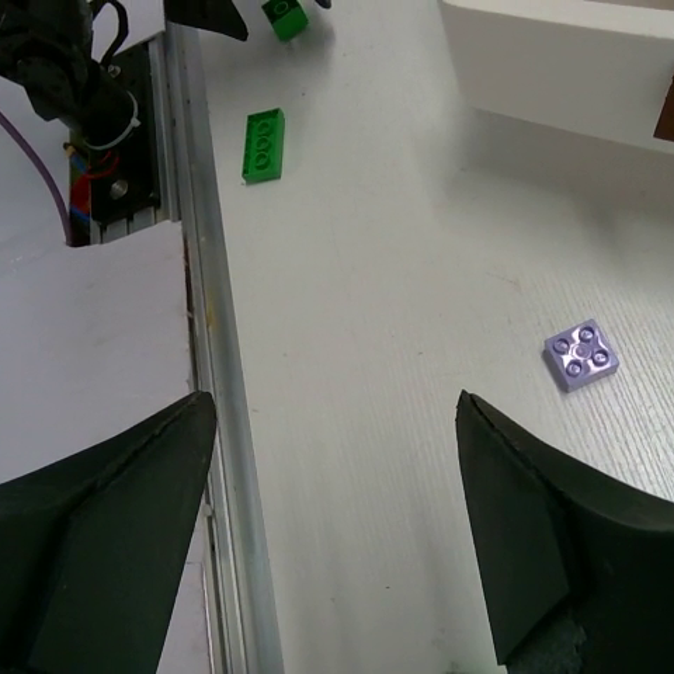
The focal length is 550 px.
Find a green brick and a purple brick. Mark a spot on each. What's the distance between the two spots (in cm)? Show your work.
Green brick: pixel (263, 160), depth ~ 46.0 cm
Purple brick: pixel (580, 357), depth ~ 32.3 cm
Gap across the image ~ 26.6 cm
Depth gap = 46.0 - 32.3 = 13.7 cm
Total distance = sqrt(gap across the image**2 + depth gap**2) = sqrt(26.6**2 + 13.7**2) = 29.9 cm
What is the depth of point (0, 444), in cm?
46.9
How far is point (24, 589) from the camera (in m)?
0.065
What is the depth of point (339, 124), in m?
0.461
